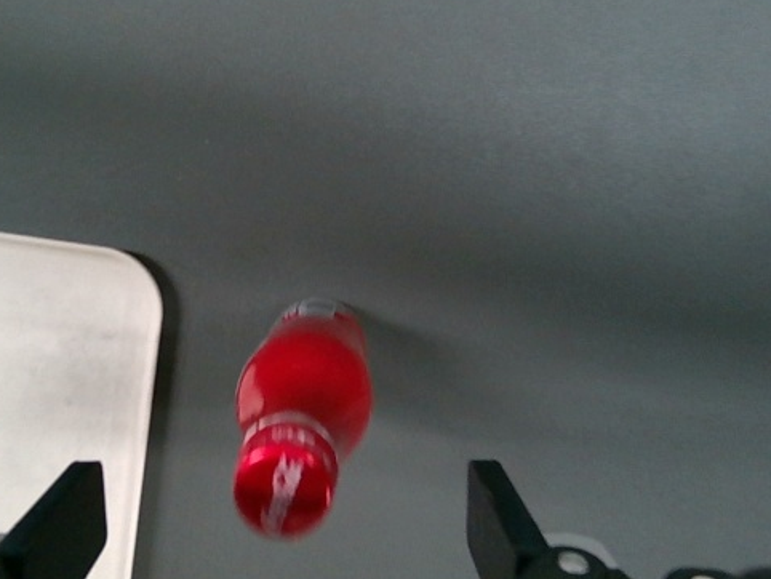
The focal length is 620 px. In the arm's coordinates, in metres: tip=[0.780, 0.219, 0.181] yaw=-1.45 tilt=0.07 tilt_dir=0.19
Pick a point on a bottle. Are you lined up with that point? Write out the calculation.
Bottle: pixel (298, 413)
Where the gripper would land: (281, 460)
Error right in the picture ≈ 0.004 m
Error up in the picture ≈ 0.009 m
Picture right, in the arm's axes = (cos(yaw), sin(yaw)) = (cos(-1.45), sin(-1.45)) = (0.121, -0.993)
Picture up, in the arm's axes = (-sin(yaw), cos(yaw)) = (0.993, 0.121)
Move = error right × picture right + error up × picture up = 0.004 × (0.121, -0.993) + 0.009 × (0.993, 0.121) = (0.009, -0.003) m
Goal = tip + move = (0.780, 0.219) + (0.009, -0.003) = (0.789, 0.216) m
Length of the move = √(0.009² + (-0.003)²) = 0.009 m
Lined up (within 0.02 m)? 0.009 < 0.02, so yes
